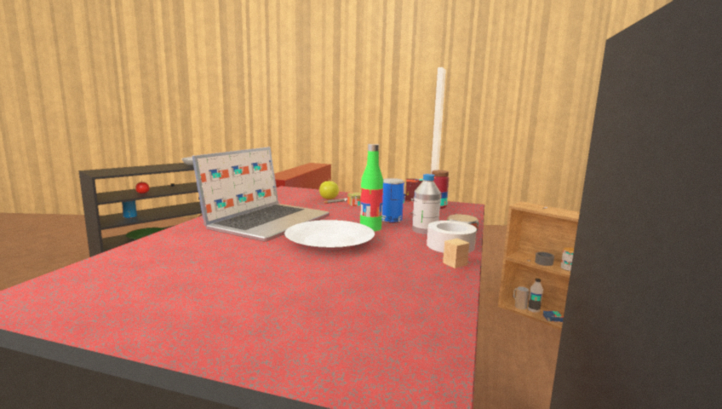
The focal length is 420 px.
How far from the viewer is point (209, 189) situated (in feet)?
3.661

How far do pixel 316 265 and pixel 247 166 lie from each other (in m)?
0.496

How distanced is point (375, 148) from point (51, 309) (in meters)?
0.751

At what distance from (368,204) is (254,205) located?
372 millimetres

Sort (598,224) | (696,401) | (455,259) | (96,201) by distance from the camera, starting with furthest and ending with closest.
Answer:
(96,201), (598,224), (455,259), (696,401)

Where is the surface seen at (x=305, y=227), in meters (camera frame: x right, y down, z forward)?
(-0.146, 0.059, 1.096)

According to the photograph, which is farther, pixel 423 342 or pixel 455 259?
pixel 455 259

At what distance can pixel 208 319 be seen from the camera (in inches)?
25.82

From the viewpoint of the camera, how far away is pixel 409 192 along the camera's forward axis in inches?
58.77

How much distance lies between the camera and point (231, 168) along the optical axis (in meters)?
1.187

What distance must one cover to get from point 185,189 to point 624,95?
241.7cm

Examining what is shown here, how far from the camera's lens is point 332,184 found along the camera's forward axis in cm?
147.0

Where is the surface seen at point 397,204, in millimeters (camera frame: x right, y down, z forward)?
(104, -1, 1202)

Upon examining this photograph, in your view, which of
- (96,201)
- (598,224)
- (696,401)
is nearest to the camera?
(696,401)

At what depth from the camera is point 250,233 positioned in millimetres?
1051

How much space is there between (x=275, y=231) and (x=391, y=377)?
618 mm

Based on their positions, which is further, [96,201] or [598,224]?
[96,201]

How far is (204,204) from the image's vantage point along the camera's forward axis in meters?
1.103

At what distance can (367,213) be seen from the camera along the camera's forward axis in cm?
112.4

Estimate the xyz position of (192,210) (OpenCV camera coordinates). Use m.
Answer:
(-1.099, 0.036, 2.740)

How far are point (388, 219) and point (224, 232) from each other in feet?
1.485

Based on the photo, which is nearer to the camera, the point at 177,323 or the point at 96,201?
the point at 177,323

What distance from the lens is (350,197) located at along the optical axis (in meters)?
1.417
